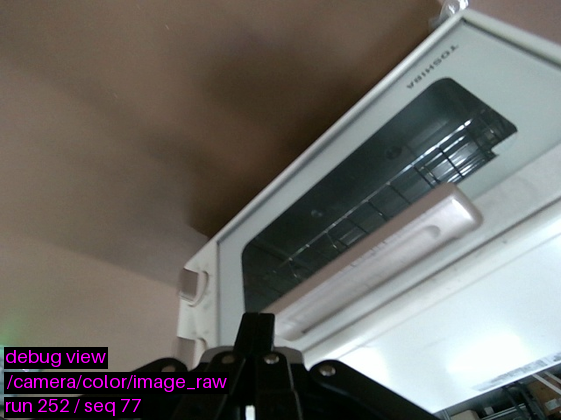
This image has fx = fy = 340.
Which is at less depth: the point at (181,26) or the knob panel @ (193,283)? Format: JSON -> {"estimate": "point at (181,26)"}
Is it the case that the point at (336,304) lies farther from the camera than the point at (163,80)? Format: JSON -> {"estimate": false}
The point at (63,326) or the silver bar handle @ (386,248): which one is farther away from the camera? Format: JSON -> {"estimate": "point at (63,326)"}
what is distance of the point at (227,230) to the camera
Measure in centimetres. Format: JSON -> {"estimate_cm": 35.3}
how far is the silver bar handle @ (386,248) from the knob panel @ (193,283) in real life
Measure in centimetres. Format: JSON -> {"estimate_cm": 22.8}
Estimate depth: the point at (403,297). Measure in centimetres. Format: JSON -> {"estimate_cm": 17.5}
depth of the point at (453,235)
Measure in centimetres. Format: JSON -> {"estimate_cm": 16.4}
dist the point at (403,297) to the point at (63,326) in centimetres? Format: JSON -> {"estimate_cm": 50.7}
